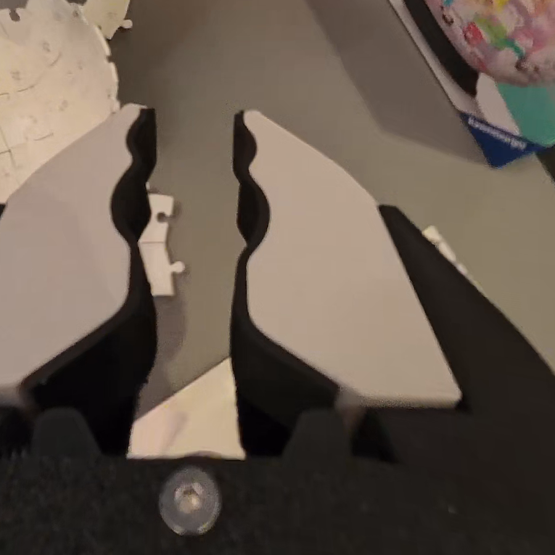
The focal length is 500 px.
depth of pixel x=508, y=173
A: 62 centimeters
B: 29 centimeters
B
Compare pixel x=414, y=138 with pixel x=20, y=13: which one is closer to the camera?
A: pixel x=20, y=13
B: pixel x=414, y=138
A
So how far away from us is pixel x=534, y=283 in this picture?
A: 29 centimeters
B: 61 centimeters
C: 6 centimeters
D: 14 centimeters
A
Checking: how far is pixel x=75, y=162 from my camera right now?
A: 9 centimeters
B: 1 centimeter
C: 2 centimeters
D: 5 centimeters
A
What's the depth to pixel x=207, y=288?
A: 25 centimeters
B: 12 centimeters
A
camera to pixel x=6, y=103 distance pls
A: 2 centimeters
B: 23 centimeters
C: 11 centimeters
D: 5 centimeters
B
